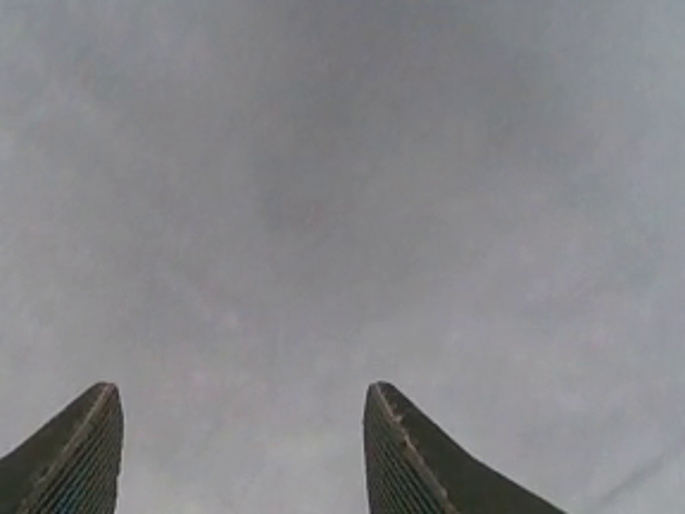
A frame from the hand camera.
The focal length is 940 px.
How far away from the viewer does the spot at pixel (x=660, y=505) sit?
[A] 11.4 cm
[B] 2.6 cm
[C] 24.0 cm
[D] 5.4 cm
C
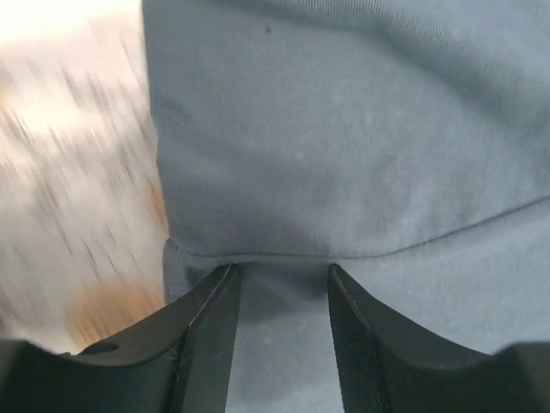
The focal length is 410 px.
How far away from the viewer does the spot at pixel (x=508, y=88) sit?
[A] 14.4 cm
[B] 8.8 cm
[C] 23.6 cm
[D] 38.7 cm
A
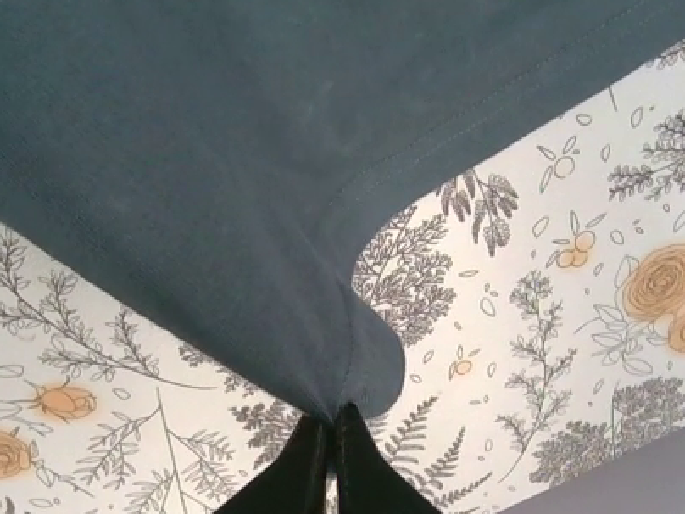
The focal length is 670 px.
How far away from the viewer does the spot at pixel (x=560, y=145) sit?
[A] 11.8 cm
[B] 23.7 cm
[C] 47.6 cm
B
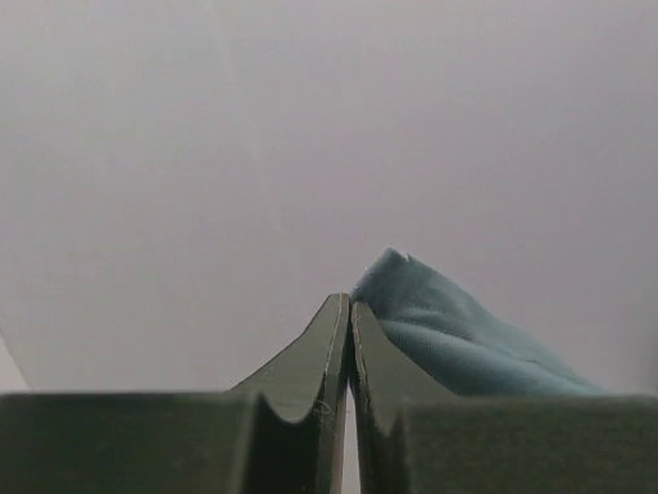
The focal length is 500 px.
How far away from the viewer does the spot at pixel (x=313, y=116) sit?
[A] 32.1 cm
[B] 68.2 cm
B
